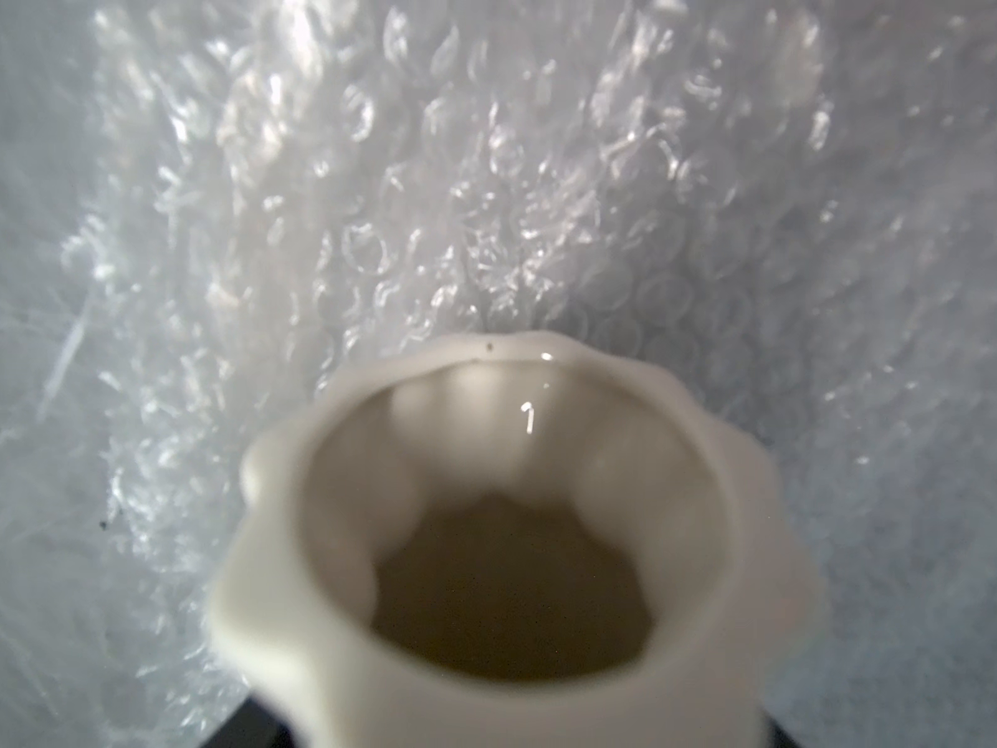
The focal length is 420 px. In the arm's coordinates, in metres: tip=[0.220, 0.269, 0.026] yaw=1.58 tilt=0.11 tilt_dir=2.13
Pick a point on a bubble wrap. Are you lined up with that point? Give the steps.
Bubble wrap: pixel (189, 204)
Spot straight below the gripper: (478, 542)
Gap right in the image ≈ -0.053 m
Gap up in the image ≈ 0.079 m
Image right, in the arm's axes = (cos(yaw), sin(yaw)) = (cos(1.58), sin(1.58)) = (-0.009, 1.000)
Image up, in the arm's axes = (-sin(yaw), cos(yaw)) = (-1.000, -0.009)
Move = gap right × image right + gap up × image up = -0.053 × (-0.009, 1.000) + 0.079 × (-1.000, -0.009) = (-0.079, -0.054) m
New position = tip + move = (0.220, 0.269) + (-0.079, -0.054) = (0.141, 0.215) m
Distance to move = √((-0.079)² + (-0.054)²) = 0.096 m
Lined up (within 0.02 m)? 0.096 ≥ 0.02, so no
